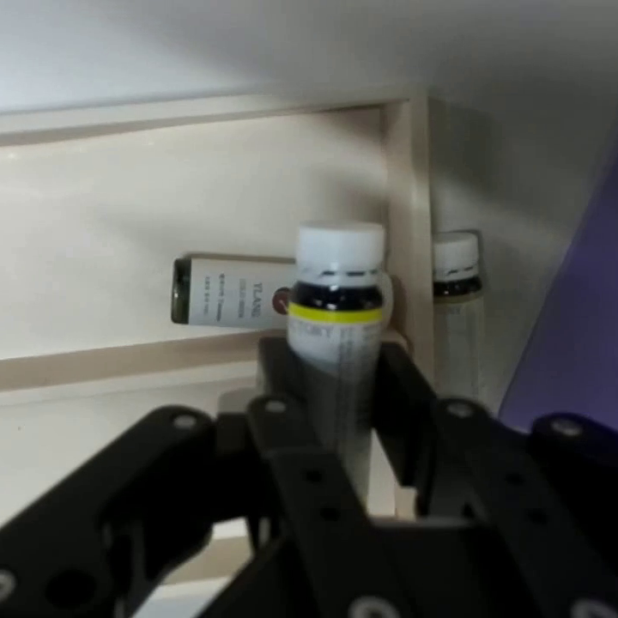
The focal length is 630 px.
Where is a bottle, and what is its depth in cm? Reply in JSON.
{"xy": [337, 301], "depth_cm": 15.6}
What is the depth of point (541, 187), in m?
0.238
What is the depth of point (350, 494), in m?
0.094
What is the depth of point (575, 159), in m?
0.236
